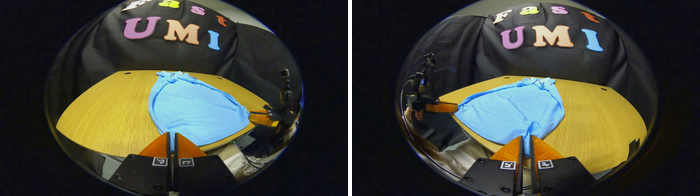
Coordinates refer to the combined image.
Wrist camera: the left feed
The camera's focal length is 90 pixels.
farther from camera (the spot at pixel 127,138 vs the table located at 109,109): the table located at 109,109
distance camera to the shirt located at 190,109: 25 centimetres
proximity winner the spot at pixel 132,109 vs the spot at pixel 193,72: the spot at pixel 132,109
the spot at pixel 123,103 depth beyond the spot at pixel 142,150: 15 centimetres
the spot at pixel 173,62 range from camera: 71 centimetres
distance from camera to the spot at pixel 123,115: 19 centimetres
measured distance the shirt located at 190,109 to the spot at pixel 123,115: 18 centimetres
